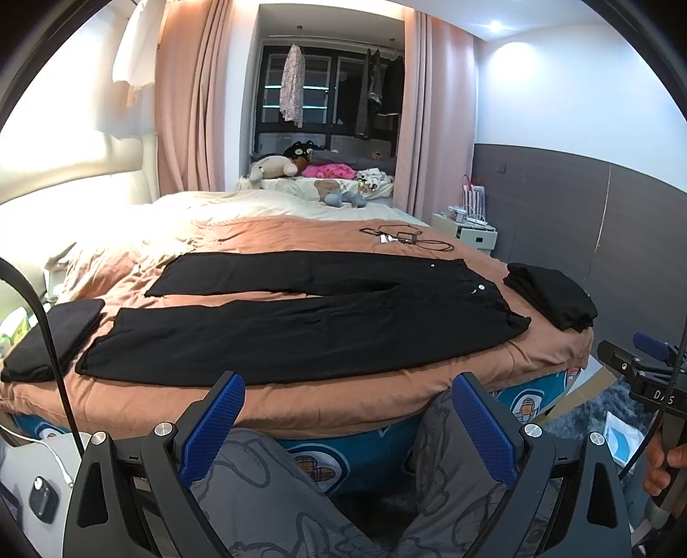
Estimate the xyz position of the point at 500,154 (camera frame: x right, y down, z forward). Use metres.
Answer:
(1.300, -1.205, 1.694)

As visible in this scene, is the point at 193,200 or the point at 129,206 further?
the point at 193,200

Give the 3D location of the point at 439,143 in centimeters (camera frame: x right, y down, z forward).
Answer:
(77.3, -126.6, 180.0)

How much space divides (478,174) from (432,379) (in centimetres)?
230.0

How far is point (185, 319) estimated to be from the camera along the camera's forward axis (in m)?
0.49

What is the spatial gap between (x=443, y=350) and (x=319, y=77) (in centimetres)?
310.8

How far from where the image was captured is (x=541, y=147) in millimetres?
1274

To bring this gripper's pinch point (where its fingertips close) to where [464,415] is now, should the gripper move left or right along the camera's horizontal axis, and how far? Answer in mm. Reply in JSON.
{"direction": "right", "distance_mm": 50}

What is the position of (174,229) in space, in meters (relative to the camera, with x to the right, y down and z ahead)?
(-0.739, -0.296, 0.943)

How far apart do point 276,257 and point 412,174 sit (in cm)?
157.1

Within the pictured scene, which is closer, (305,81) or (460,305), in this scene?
(460,305)

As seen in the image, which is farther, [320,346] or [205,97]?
[205,97]

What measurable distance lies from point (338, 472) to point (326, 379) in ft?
0.74

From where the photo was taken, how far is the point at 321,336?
471mm

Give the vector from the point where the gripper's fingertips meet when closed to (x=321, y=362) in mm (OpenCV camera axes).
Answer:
(-37, 67, 275)

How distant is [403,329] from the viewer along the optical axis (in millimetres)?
501

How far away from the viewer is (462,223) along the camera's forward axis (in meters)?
1.83

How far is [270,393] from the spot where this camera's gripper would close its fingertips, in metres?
0.26

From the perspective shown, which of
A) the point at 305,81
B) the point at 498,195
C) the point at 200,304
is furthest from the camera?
the point at 305,81

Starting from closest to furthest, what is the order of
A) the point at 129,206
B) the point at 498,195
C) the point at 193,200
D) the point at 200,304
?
the point at 200,304
the point at 129,206
the point at 193,200
the point at 498,195

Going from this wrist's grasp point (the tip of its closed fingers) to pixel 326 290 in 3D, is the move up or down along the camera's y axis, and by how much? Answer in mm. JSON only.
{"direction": "up", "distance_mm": 52}

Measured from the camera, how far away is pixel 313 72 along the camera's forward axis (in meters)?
2.12

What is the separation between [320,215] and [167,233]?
0.84 m

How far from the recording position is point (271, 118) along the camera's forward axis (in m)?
2.31

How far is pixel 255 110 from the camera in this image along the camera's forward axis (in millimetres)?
2176

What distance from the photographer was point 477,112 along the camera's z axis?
5.951 feet

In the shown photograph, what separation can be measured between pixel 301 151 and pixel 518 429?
8.959 feet
